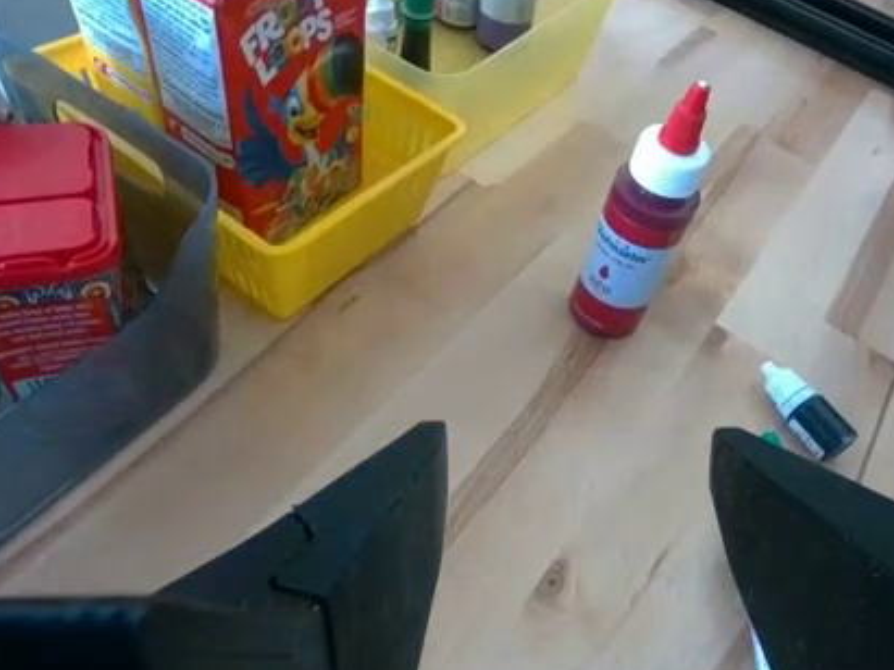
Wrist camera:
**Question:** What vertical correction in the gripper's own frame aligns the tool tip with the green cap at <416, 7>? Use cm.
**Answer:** 8.8 cm up.

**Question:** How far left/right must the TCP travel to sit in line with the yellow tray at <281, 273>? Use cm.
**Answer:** 9.6 cm to the left.

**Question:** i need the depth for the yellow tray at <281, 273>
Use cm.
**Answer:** 25.6 cm.

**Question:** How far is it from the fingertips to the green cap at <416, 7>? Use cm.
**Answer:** 31.2 cm.

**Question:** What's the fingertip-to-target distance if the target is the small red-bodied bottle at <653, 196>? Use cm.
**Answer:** 16.9 cm.

